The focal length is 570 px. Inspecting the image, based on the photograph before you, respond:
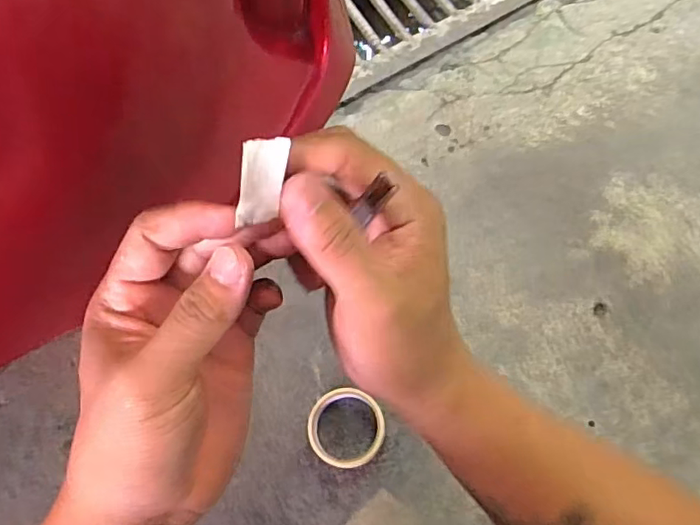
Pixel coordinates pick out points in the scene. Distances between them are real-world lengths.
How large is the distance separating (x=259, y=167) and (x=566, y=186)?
0.698m

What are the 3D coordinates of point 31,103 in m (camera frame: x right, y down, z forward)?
(-0.141, -0.070, 0.252)

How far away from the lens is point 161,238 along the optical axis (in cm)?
23.9

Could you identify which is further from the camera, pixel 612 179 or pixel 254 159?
pixel 612 179

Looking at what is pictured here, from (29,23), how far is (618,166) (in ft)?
2.604

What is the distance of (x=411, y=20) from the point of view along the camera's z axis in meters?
0.983

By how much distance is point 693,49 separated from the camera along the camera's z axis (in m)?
0.912

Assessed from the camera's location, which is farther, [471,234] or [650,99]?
[650,99]

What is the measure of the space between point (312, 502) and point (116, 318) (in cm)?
51.1

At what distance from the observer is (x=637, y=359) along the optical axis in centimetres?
72.3

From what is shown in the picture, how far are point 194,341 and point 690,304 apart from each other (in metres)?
0.741

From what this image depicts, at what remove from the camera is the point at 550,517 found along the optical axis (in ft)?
0.935

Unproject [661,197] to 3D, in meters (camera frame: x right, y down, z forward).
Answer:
(0.444, -0.093, 0.814)

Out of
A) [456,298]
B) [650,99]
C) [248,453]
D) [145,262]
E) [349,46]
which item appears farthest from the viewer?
[650,99]

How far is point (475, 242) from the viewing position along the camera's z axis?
30.99 inches

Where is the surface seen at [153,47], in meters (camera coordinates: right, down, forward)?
(-0.100, -0.109, 0.288)

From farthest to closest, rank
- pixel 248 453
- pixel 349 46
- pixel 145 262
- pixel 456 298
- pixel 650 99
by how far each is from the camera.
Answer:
pixel 650 99 > pixel 456 298 > pixel 248 453 > pixel 349 46 > pixel 145 262

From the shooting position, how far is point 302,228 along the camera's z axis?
0.217 metres

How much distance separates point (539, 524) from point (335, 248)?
0.606 feet

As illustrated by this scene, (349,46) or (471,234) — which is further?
(471,234)

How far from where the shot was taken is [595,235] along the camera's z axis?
789 millimetres

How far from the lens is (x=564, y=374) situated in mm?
722

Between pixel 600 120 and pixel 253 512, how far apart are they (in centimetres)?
73.2
